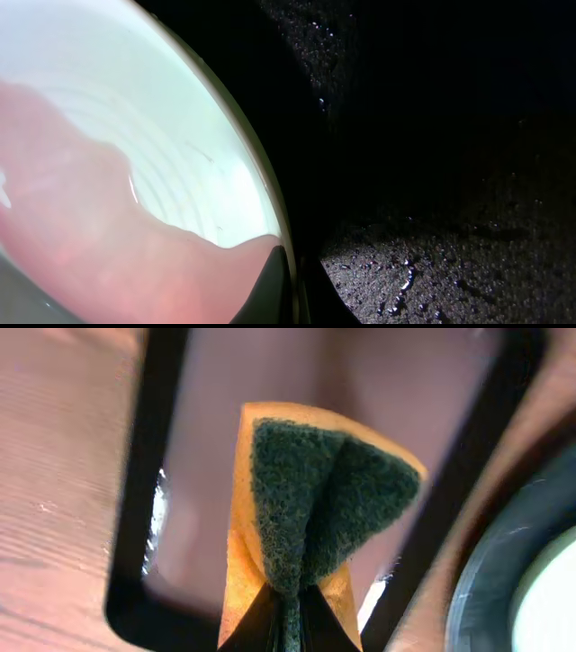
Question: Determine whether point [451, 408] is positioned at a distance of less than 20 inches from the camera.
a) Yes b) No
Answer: a

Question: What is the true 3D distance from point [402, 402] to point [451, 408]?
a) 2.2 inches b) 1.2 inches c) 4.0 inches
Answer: b

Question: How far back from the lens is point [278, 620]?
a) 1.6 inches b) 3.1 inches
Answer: b

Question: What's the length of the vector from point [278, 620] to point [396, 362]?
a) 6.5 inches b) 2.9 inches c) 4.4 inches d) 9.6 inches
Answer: a

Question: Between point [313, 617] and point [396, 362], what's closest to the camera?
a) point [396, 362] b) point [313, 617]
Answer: b

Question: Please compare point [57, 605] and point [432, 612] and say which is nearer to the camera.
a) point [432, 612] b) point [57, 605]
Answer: a

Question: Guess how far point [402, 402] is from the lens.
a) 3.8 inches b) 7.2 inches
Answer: b

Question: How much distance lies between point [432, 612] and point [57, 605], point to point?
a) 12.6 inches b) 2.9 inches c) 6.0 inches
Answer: a

